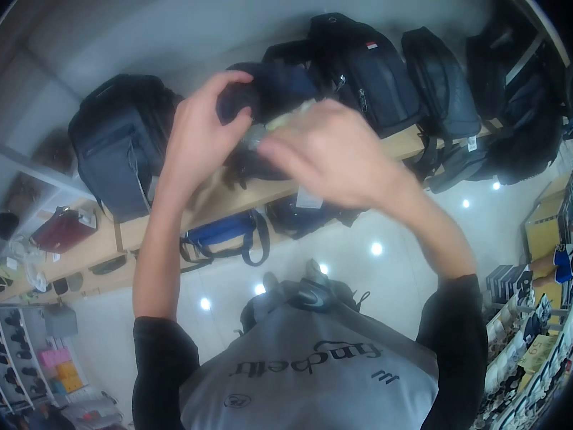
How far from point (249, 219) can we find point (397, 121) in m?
0.581

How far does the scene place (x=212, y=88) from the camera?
208mm

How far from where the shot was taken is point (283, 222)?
826 millimetres

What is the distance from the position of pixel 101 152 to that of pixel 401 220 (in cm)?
43.2

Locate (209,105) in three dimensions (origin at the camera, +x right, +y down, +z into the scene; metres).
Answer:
(-0.084, -0.122, 0.210)

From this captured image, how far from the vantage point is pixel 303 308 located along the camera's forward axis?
0.437 m

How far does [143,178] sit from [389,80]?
0.445 meters

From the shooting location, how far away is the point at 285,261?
1467 millimetres

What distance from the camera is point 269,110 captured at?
30.2 cm

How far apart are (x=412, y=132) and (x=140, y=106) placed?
527mm

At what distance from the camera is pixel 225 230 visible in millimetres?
749

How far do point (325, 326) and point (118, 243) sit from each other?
474mm

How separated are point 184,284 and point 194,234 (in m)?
0.992

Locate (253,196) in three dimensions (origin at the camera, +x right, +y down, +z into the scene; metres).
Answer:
(-0.061, -0.035, 0.405)

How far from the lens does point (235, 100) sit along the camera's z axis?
0.866 feet

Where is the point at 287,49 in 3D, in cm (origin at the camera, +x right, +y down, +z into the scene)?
(0.7, -32.6, 34.4)

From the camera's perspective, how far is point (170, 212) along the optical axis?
0.232m

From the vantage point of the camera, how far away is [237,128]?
0.247 m

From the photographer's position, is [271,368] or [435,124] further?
[435,124]
